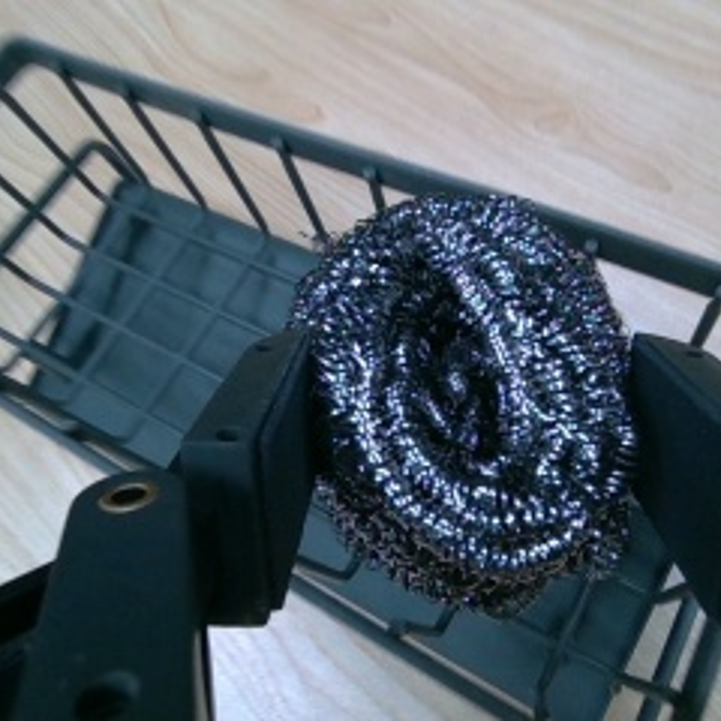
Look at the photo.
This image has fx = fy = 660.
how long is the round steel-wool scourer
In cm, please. About 6.5 cm.
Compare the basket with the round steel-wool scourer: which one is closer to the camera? The round steel-wool scourer, I think.
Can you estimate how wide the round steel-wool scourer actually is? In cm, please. I'd say 4.3 cm.
